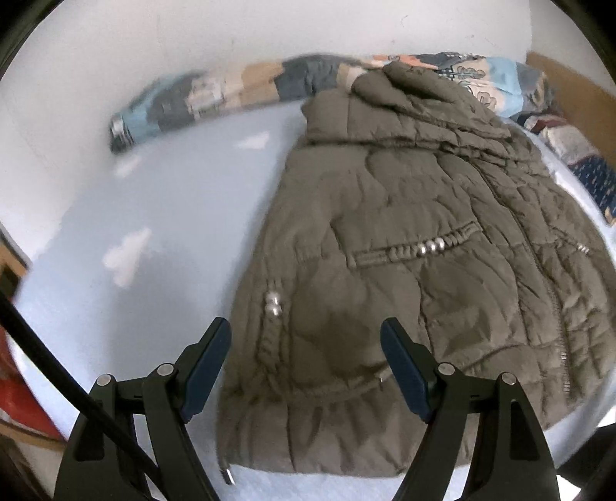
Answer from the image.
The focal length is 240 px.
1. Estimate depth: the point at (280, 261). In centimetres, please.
approx. 18.1 centimetres
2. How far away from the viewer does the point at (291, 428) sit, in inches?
approx. 4.0 inches
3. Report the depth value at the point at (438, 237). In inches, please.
approx. 6.9 inches
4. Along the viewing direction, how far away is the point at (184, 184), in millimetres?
approx. 353 millimetres
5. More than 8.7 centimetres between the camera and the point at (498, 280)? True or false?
true
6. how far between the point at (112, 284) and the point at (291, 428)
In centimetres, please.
approx. 28.3 centimetres
